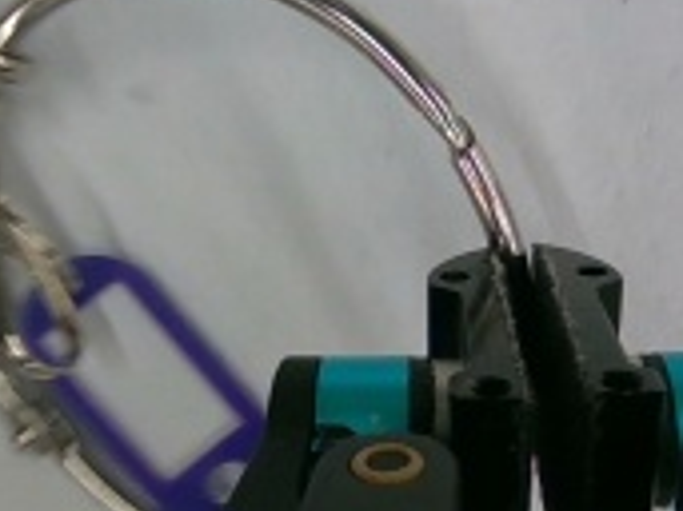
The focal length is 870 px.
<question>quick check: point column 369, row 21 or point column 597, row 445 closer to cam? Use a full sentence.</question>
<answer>Of point column 369, row 21 and point column 597, row 445, the camera is closer to point column 597, row 445.</answer>
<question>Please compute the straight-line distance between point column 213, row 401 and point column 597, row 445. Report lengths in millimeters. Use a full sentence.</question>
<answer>The distance from point column 213, row 401 to point column 597, row 445 is 76 millimetres.</answer>
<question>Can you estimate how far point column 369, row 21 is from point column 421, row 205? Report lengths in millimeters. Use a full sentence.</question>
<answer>The distance separating point column 421, row 205 and point column 369, row 21 is roughly 27 millimetres.</answer>
